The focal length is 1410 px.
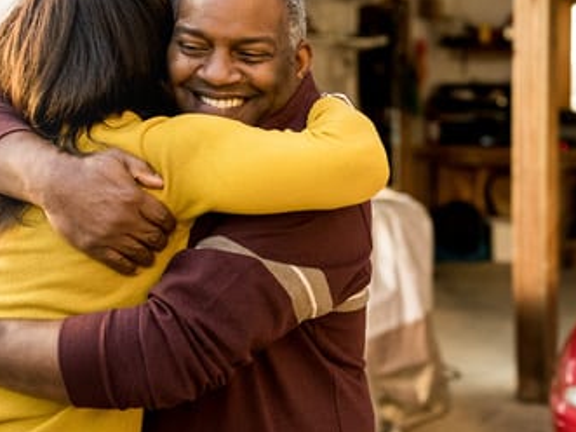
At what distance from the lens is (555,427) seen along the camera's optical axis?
15.1 feet

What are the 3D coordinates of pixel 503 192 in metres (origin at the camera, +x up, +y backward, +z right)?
(0.23, -13.42, 2.06)

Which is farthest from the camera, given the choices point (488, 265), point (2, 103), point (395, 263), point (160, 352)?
point (488, 265)

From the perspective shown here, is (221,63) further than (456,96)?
No

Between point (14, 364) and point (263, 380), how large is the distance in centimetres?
29

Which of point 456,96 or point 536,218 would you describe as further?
point 456,96

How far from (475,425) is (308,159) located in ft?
16.5

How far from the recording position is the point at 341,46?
1226cm

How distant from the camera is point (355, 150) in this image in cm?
165

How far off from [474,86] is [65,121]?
39.6 feet

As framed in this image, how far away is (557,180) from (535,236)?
36 centimetres

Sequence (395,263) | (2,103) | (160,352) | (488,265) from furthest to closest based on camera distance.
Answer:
(488,265) → (395,263) → (2,103) → (160,352)

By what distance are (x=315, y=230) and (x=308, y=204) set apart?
0.04 meters

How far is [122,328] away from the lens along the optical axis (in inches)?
60.4

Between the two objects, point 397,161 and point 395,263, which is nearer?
point 395,263

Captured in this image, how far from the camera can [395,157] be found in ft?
42.3

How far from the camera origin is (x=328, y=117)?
1.72 m

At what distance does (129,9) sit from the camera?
66.4 inches

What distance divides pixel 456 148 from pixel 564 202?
1172mm

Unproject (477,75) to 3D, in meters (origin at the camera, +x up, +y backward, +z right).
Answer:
(1.42, -14.33, 1.92)

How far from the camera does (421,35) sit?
1391cm

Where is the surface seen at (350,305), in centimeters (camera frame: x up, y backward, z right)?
(-11, -172, 8)

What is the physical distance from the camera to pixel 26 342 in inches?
61.4
